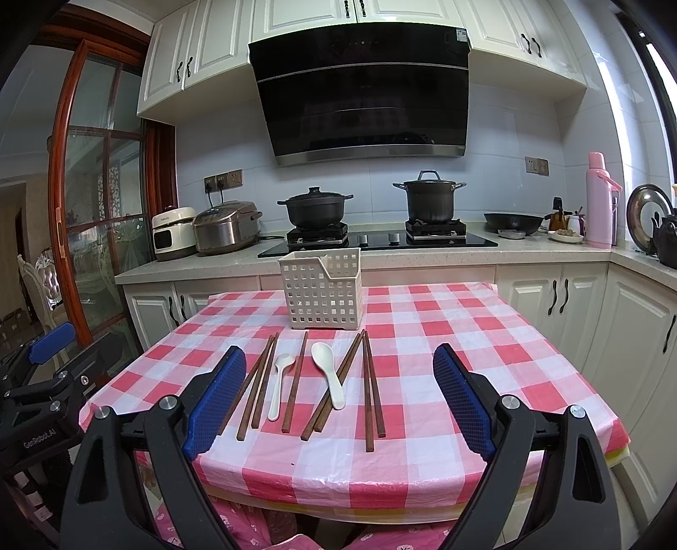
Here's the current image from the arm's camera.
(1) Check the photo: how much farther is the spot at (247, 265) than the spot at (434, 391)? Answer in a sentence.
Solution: The camera's distance to the spot at (247, 265) is greater than its distance to the spot at (434, 391) by 18.2 inches.
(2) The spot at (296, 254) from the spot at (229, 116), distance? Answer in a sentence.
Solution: The spot at (296, 254) and the spot at (229, 116) sit about 46.9 inches from each other.
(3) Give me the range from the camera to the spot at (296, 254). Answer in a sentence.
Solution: From where the picture was taken, the spot at (296, 254) is about 21.8 inches away.
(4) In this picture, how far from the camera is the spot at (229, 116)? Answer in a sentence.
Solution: Looking through the camera, the spot at (229, 116) is about 46.2 inches away.
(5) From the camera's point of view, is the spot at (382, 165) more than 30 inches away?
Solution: yes
